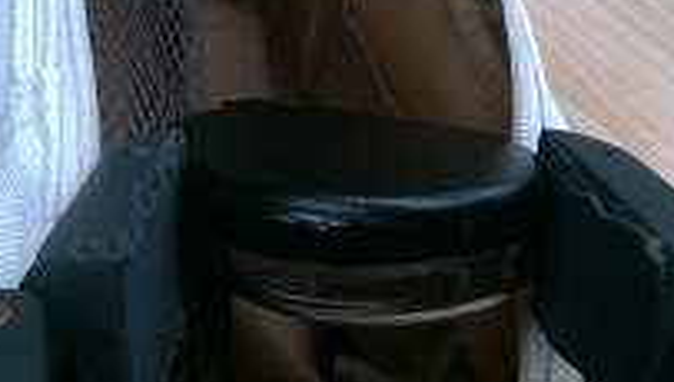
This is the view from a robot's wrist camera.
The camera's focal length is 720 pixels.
- sensor-to-point at (615, 78) distance: 27 cm
- lens-to-point at (446, 167) distance: 9 cm
- the point at (629, 244) depth: 8 cm
